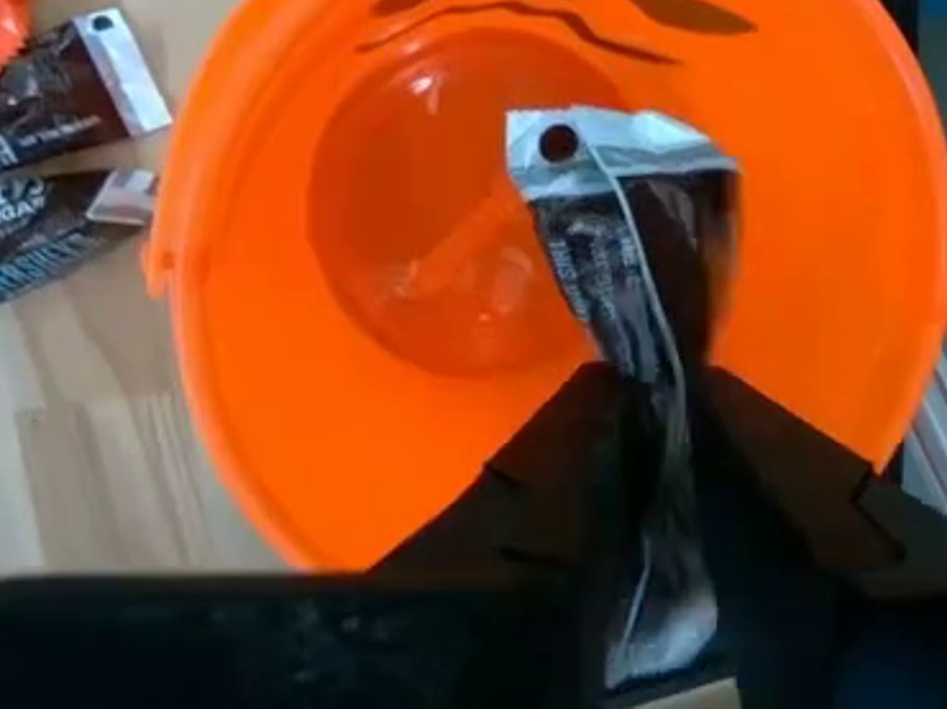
For the fingers to line up with the orange cup at column 267, row 377, the hand should shift 0.07 meters to the left.
In the camera picture, the jaws need to travel toward the dark-wrapped candy bar at column 612, row 226 by going up.
Looking through the camera, the orange cup at column 267, row 377 is about 0.15 meters away.
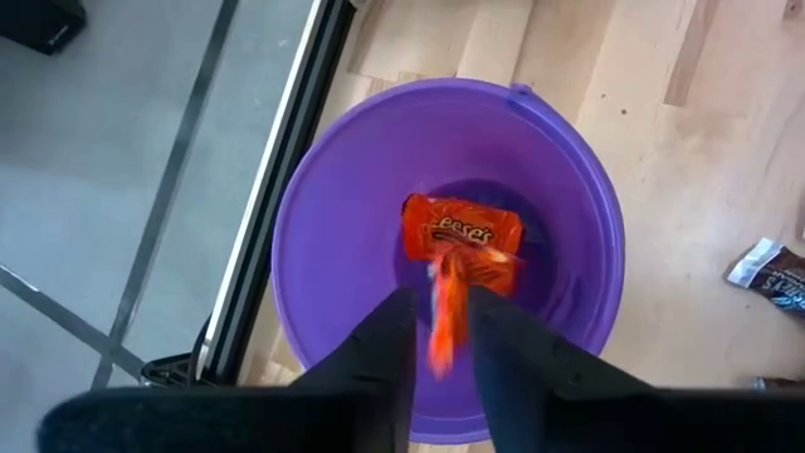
For the fingers to line up with the purple cup at column 315, row 227, the hand should shift 0.06 meters to the left.
Looking through the camera, the purple cup at column 315, row 227 is about 0.20 meters away.
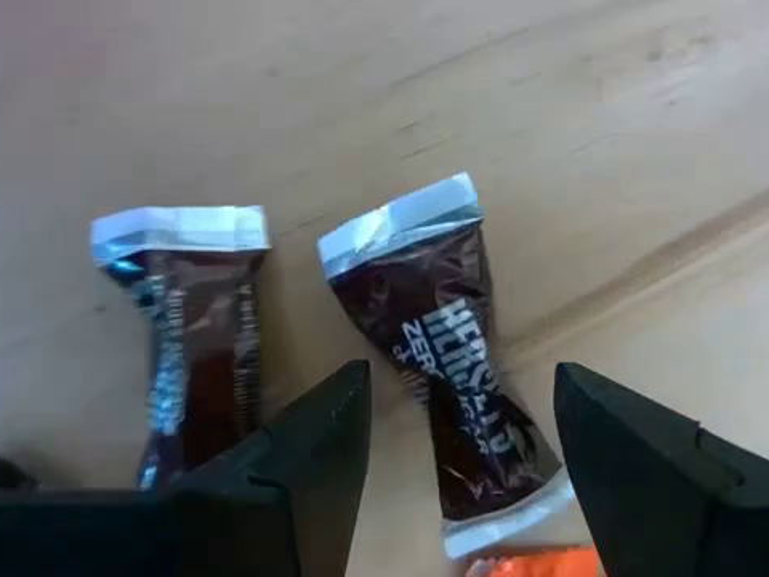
Looking through the camera, the dark brown candy bar at column 452, row 377 is about 0.10 meters away.
